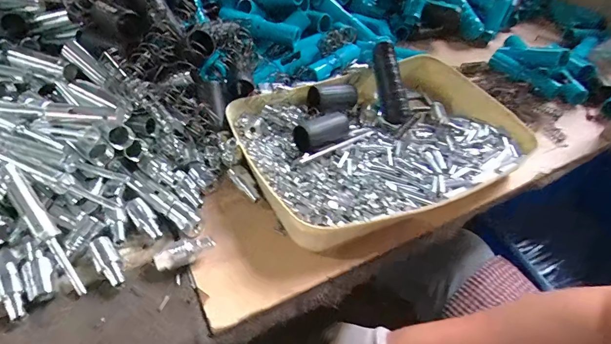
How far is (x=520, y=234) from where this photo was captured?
712 millimetres

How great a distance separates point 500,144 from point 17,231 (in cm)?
52.6

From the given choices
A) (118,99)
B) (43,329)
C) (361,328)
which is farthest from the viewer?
(361,328)

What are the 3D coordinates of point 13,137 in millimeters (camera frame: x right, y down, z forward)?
(-288, -34, 346)

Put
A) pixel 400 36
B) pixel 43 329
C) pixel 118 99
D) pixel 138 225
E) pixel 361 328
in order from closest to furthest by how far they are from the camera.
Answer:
1. pixel 43 329
2. pixel 138 225
3. pixel 118 99
4. pixel 361 328
5. pixel 400 36

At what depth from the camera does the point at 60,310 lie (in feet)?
0.97

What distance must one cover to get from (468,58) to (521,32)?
13.4cm

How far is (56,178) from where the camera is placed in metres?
0.32

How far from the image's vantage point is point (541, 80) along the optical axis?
56.5 cm

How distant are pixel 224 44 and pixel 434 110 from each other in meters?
0.29

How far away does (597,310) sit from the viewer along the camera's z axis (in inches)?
12.06

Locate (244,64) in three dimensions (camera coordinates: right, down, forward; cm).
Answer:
(-7.6, -13.4, 43.8)

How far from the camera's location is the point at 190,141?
0.41 metres

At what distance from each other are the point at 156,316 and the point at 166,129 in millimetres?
204

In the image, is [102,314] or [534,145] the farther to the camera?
[534,145]

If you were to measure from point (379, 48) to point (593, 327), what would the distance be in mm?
362

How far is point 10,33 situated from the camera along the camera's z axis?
418 mm

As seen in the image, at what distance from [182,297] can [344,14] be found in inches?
20.77

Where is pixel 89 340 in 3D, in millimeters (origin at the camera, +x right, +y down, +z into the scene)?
(-175, 136, 284)

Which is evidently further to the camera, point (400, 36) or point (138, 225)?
point (400, 36)

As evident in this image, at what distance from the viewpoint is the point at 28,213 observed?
1.000 ft

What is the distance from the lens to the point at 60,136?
13.71 inches

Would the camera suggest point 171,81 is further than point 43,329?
Yes
